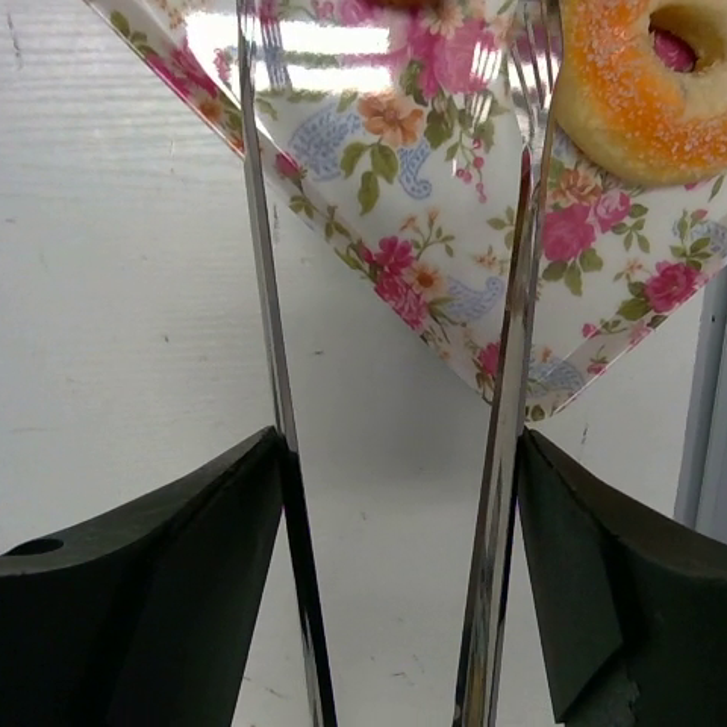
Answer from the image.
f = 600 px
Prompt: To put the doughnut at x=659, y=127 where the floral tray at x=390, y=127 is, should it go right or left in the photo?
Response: Left.

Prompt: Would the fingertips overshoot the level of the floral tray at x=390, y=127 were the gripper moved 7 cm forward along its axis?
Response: No.

